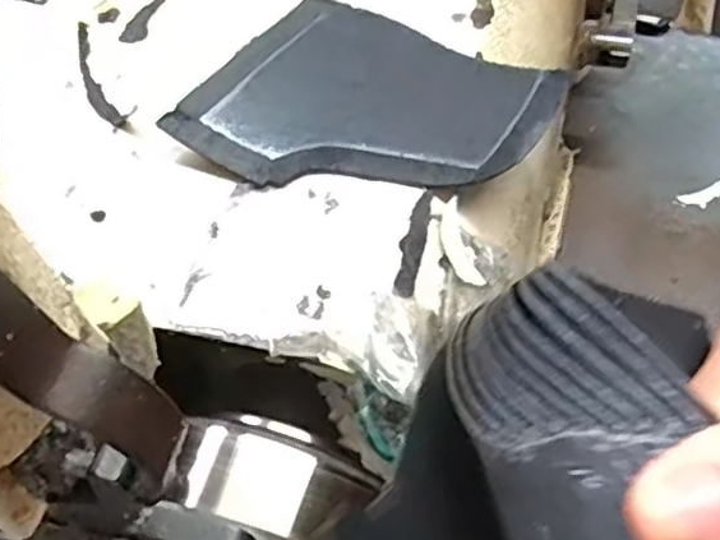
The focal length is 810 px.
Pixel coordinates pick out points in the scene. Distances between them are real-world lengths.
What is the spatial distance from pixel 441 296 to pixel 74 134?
14.7 centimetres

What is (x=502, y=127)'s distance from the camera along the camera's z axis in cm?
27.2

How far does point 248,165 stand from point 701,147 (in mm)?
284

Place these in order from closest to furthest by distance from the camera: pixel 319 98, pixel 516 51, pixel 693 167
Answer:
pixel 319 98, pixel 516 51, pixel 693 167

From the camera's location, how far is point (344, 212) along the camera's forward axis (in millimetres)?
264

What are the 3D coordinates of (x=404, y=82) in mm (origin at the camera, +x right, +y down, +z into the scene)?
(16, -67, 292)

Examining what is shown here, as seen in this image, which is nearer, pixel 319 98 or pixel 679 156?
pixel 319 98

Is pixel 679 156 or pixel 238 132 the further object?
pixel 679 156

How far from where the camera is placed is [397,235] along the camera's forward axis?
0.256 m

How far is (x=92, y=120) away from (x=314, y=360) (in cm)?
13.3

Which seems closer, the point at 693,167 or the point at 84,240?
the point at 84,240

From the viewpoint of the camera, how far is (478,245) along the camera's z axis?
26.4cm

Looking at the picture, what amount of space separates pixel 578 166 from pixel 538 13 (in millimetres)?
127

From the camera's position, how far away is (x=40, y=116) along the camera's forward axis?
303 mm

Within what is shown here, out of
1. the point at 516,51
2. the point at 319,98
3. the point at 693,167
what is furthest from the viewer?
the point at 693,167

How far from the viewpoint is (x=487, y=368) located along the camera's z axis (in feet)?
0.544

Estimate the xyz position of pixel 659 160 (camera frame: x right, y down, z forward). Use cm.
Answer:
(16.6, -6.1, 44.4)

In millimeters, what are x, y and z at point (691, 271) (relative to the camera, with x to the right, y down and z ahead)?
(167, 1, 403)

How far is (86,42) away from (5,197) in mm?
78

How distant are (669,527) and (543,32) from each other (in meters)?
0.257

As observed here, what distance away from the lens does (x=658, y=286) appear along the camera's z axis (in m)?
0.402

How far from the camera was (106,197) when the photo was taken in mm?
277

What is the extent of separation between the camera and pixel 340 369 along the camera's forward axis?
235 mm
